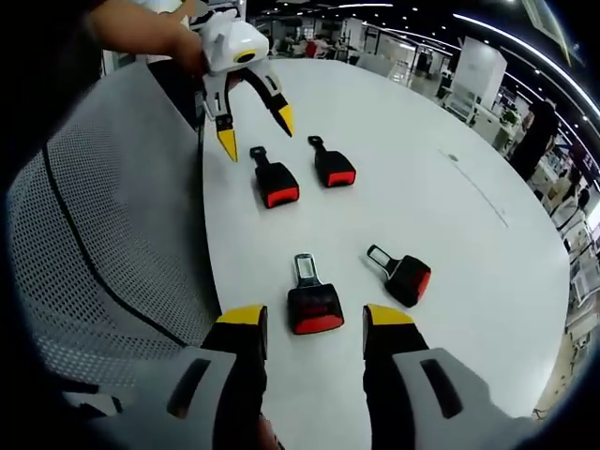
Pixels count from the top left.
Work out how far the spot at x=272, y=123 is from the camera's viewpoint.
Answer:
That's 0.449m.
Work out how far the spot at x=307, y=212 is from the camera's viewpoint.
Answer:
That's 0.281m.
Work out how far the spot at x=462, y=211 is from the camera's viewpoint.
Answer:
That's 0.331m.
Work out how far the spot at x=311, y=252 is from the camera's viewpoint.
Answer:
That's 0.242m.
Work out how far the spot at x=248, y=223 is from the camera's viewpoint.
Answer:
That's 0.260m.
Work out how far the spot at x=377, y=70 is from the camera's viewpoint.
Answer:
That's 1.126m.
